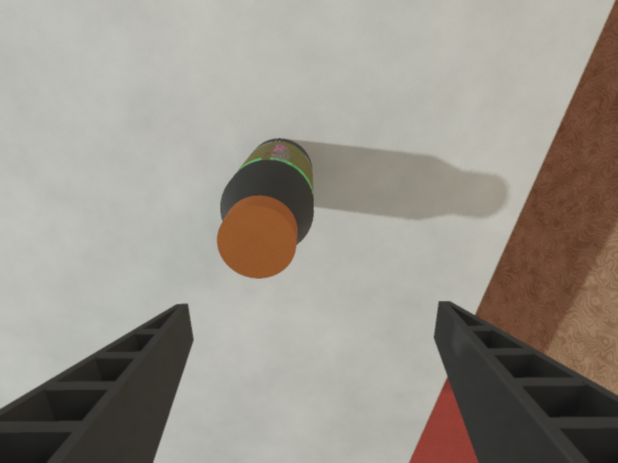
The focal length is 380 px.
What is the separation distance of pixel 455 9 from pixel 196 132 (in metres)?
0.174

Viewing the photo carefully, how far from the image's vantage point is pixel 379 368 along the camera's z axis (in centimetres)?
32.0

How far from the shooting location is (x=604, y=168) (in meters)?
0.620

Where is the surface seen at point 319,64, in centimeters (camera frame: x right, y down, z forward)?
(0.6, -10.3, 23.2)

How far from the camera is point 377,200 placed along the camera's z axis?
265 millimetres

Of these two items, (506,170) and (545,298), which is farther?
(545,298)

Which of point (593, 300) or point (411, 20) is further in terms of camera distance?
point (593, 300)

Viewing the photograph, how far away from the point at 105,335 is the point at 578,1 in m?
0.399

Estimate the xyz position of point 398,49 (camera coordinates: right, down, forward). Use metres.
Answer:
(0.054, -0.110, 0.229)

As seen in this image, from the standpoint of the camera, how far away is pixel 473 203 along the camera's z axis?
0.870ft

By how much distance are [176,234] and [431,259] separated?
188 millimetres

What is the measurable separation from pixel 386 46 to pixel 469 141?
0.268 ft

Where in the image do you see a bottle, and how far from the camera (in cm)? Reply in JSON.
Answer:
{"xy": [266, 212], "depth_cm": 13.8}

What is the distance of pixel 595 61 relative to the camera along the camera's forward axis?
689 millimetres

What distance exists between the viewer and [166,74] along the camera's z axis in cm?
23.5

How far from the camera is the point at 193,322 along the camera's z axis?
11.90 inches

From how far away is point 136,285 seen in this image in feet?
0.951

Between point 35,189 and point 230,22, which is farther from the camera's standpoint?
point 35,189
